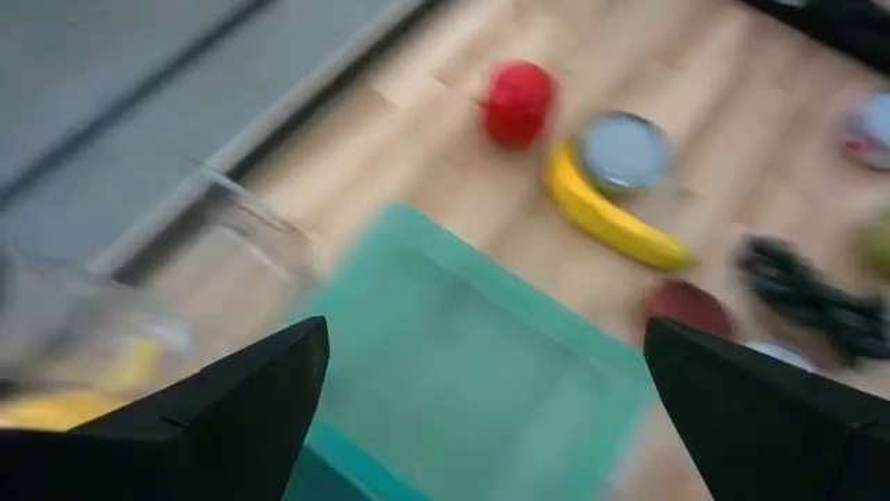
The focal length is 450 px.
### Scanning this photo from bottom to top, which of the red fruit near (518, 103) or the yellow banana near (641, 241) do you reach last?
the red fruit

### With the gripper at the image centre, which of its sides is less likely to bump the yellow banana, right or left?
left

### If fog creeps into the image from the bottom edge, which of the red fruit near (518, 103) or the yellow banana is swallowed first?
the yellow banana

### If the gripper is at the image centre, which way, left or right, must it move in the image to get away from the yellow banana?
left

